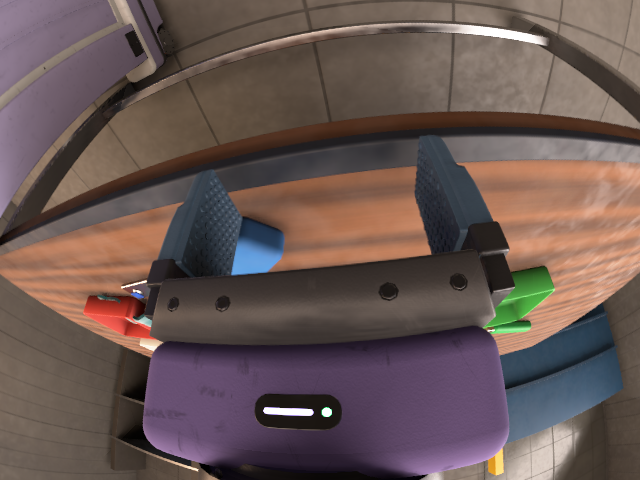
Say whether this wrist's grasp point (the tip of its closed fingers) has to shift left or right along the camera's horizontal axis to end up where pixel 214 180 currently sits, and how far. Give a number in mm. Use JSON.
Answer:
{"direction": "left", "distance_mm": 49}

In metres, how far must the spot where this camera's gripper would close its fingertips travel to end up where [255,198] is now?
0.058

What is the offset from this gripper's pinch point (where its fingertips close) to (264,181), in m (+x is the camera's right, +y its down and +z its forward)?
(-0.031, -0.004, 0.023)

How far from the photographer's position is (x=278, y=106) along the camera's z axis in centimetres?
87.5

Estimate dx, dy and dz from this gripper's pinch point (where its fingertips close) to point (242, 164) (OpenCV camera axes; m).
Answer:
(-0.041, -0.012, 0.012)

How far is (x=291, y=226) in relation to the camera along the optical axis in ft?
0.633

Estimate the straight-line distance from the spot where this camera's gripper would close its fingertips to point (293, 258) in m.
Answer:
0.112

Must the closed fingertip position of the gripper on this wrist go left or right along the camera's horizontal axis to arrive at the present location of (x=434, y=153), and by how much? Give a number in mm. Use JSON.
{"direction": "right", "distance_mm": 46}

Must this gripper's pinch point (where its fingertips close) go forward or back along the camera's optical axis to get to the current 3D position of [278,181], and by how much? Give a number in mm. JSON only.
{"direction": "forward", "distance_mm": 23}

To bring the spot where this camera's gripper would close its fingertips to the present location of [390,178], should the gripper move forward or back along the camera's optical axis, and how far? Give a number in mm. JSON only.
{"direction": "forward", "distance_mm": 27}

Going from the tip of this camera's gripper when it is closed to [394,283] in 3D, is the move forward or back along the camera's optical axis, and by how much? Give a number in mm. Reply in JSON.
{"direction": "back", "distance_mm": 65}

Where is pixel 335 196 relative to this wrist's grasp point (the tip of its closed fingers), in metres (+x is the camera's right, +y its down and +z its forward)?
(0.010, 0.002, 0.040)

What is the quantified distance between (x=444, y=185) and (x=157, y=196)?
16.6cm

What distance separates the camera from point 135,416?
1.897 metres

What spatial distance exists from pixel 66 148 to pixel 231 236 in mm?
778

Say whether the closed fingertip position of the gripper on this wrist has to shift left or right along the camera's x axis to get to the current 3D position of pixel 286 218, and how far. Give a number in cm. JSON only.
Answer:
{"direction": "left", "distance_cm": 2.2}

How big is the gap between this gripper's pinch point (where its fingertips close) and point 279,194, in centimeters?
4.6

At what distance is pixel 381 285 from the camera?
64mm

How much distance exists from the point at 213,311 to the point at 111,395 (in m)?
3.071

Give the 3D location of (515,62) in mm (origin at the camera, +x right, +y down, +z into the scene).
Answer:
(697, -633, 649)
